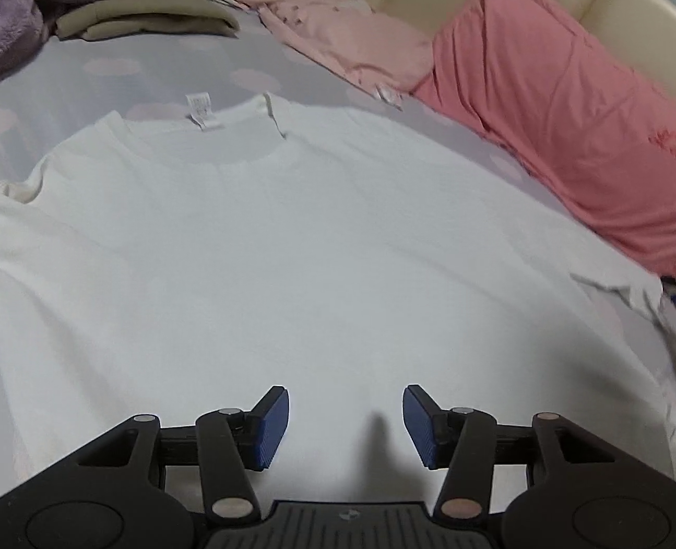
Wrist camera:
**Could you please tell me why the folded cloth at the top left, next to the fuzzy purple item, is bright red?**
The folded cloth there is actually olive green, not bright red.

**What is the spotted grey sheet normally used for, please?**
Covering a bed or mattress.

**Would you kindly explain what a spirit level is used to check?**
A spirit level is used to check whether a surface is perfectly horizontal or vertical.

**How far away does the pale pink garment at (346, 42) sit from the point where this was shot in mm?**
About 534 mm.

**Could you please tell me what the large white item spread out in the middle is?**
It is a white T-shirt laid out flat.

